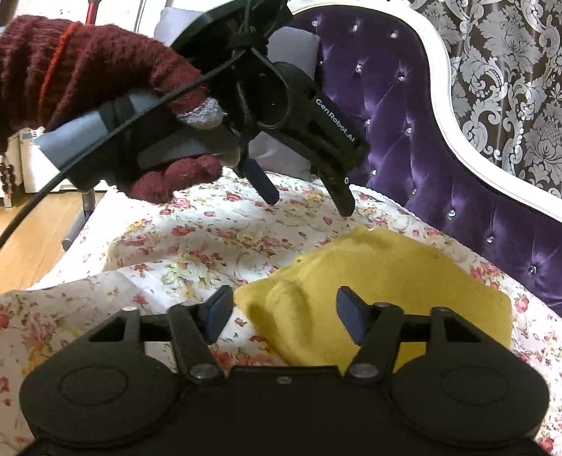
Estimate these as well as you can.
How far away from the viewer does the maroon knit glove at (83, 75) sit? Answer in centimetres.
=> Estimated at 9.1cm.
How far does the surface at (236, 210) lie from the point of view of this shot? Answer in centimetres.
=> The depth is 33.5cm.
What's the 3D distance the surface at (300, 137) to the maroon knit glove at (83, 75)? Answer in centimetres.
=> 13.1cm
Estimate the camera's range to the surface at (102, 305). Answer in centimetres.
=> Roughly 15.3cm.
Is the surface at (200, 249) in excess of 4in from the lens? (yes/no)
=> yes
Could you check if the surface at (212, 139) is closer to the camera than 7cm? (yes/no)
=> no
